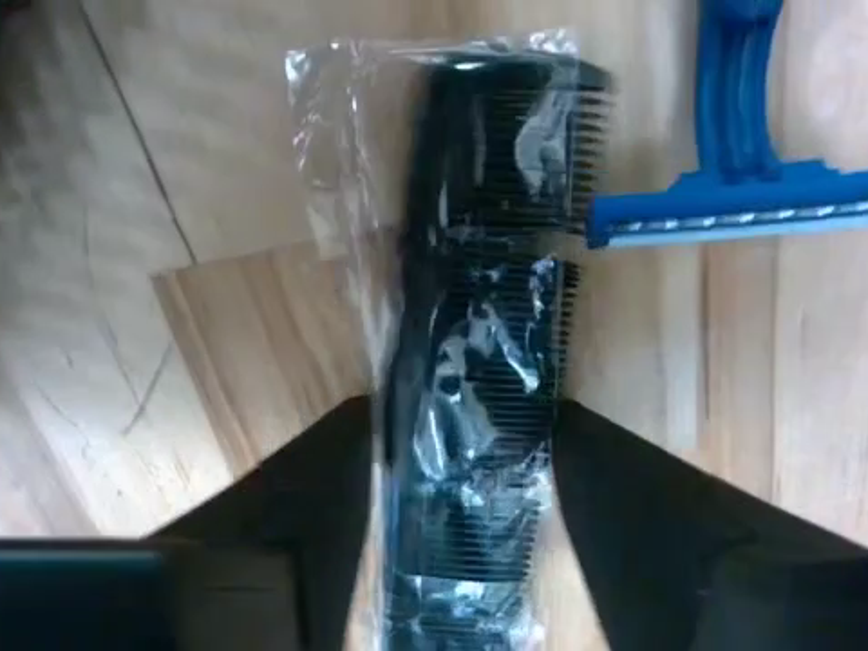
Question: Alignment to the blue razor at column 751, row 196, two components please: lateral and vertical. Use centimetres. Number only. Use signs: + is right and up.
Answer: (+3.1, +4.7)

